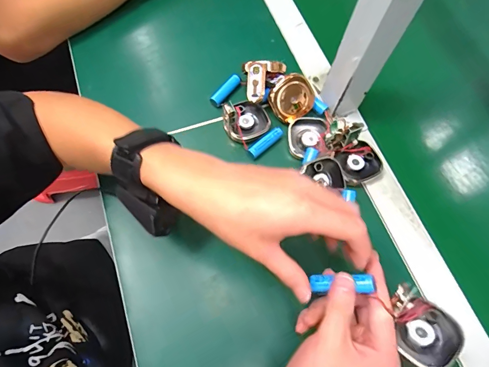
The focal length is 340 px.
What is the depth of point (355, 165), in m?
0.398
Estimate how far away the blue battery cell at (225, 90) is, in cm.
44.5
